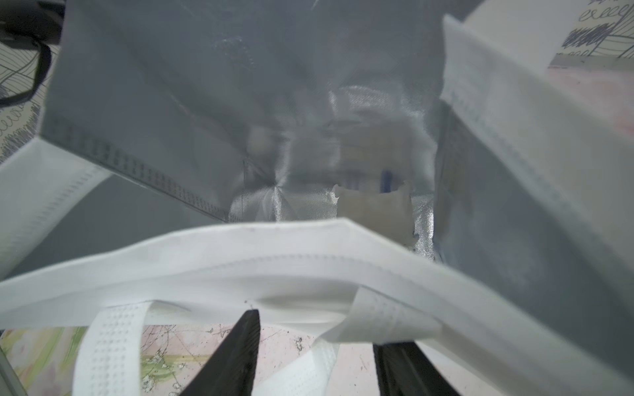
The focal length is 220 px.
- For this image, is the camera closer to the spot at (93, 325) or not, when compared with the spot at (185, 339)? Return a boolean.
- true
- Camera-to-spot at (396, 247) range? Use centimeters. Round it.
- 6 cm
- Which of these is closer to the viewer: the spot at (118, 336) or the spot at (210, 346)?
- the spot at (118, 336)
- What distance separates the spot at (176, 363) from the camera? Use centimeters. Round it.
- 30 cm
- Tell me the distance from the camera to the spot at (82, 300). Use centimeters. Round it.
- 9 cm
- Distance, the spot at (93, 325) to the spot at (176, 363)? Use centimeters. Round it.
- 30 cm
